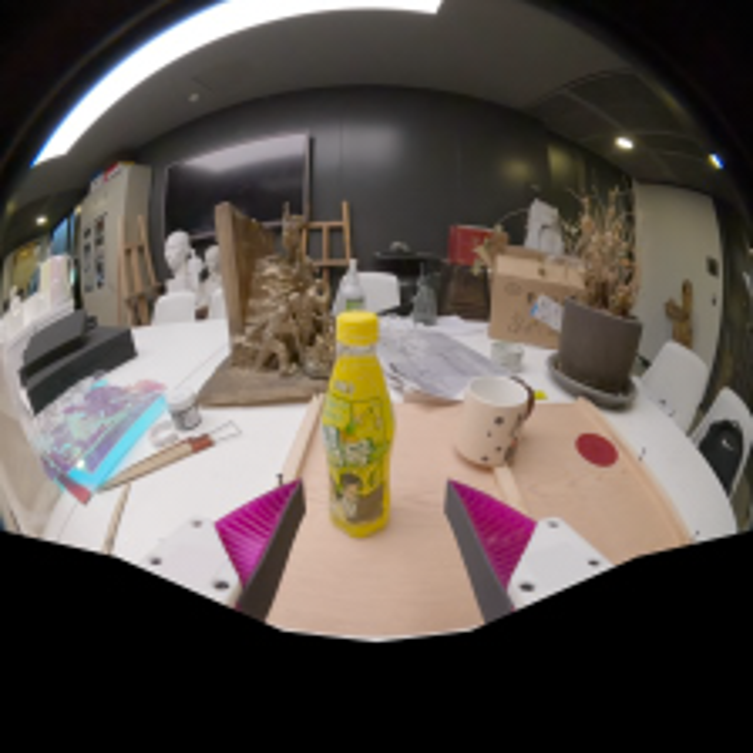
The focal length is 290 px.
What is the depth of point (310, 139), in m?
1.833
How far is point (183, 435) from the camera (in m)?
0.420
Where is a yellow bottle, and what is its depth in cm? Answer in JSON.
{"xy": [358, 418], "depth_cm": 22.0}
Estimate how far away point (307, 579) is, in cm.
22.6
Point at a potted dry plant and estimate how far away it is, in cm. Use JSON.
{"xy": [600, 334], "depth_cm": 47.6}
